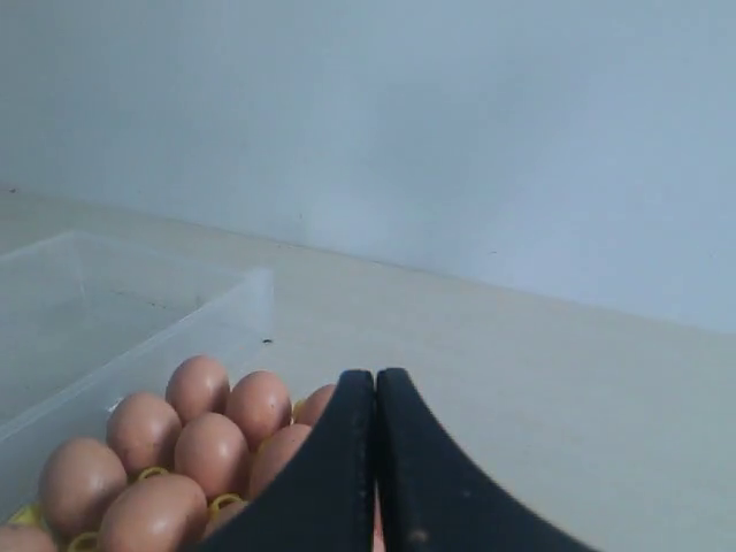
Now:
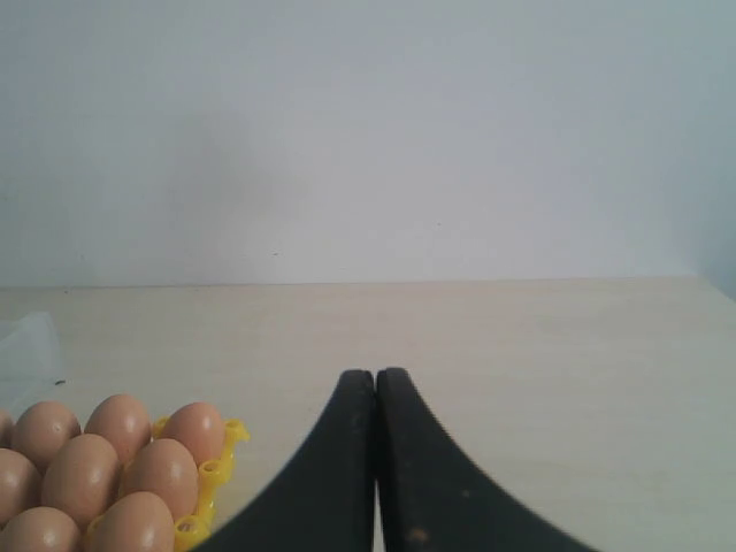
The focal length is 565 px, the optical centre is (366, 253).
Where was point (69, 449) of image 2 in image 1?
[286, 437]
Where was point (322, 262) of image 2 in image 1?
[547, 273]
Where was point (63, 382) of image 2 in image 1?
[270, 341]
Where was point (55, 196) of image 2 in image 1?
[290, 151]
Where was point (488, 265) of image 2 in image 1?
out of view
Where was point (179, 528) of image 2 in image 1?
out of view
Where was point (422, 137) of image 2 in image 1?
[720, 148]
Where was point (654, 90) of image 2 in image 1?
out of view
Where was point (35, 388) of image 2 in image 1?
[246, 342]
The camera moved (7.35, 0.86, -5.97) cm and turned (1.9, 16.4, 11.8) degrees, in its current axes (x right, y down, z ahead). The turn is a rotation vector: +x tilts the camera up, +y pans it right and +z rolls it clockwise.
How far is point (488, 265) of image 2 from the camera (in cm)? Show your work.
Match in image 1: out of view, so can't triangulate
Estimated depth: about 72.0 cm
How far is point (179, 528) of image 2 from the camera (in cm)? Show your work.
Match in image 1: out of view, so can't triangulate
Estimated depth: about 32.8 cm
